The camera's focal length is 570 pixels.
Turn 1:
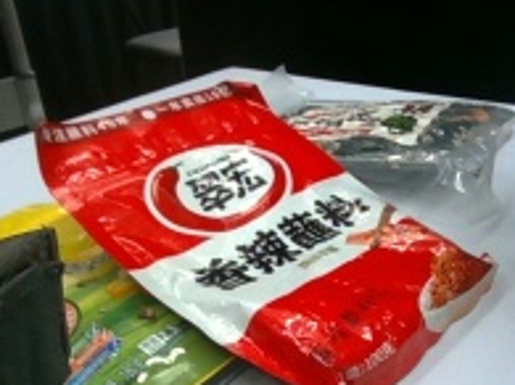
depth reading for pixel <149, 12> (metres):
2.33
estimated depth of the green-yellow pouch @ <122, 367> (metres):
0.22
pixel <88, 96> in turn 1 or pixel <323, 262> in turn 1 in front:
pixel <323, 262> in turn 1
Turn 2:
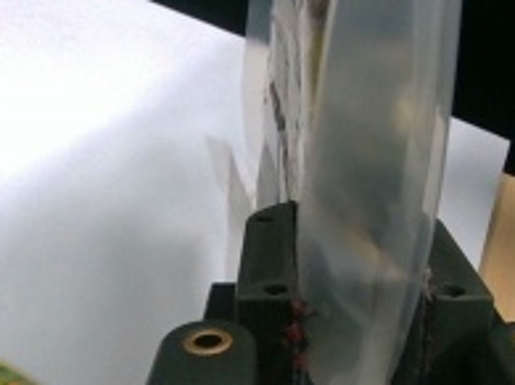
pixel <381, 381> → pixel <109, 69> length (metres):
0.38
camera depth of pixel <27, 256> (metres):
0.28
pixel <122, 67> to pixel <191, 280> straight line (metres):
0.21
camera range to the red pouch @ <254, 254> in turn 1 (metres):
0.27
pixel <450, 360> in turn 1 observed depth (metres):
0.24
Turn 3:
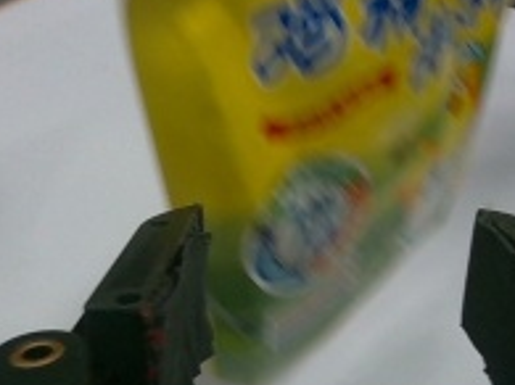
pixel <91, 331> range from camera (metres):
0.07
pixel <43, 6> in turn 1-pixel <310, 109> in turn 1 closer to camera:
pixel <310, 109> in turn 1
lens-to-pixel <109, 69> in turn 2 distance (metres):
0.42
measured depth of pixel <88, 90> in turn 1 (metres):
2.36
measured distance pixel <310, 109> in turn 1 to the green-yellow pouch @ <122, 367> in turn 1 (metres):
0.34
